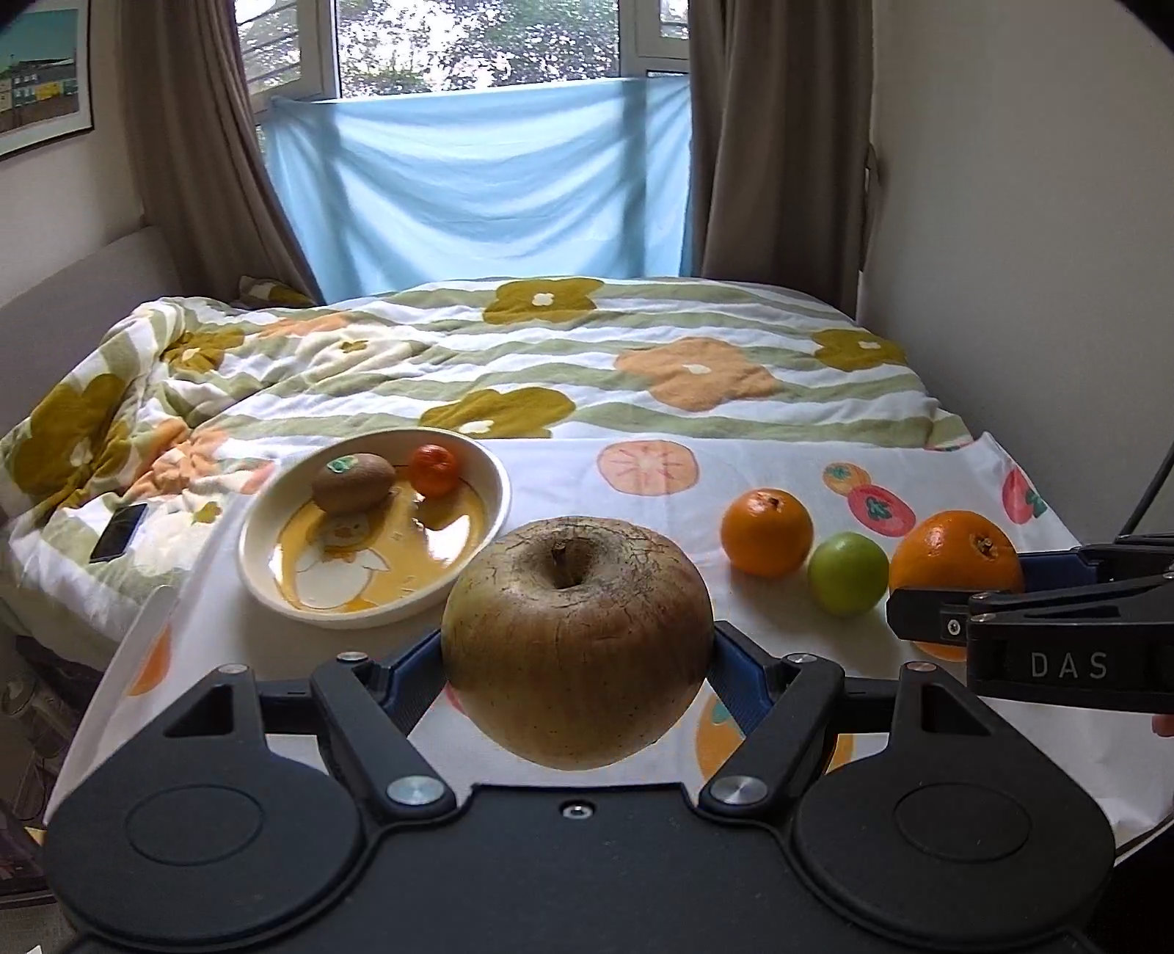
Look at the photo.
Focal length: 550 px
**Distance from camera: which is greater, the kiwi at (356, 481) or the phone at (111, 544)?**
the phone

